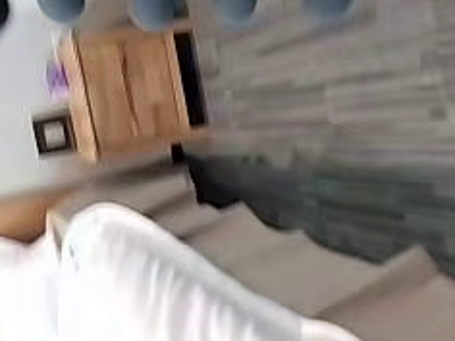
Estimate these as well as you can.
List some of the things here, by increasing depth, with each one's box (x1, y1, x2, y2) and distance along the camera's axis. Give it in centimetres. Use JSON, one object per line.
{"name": "wooden nightstand", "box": [60, 21, 206, 162], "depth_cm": 189.7}
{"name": "small dark picture frame", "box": [33, 112, 75, 156], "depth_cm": 213.0}

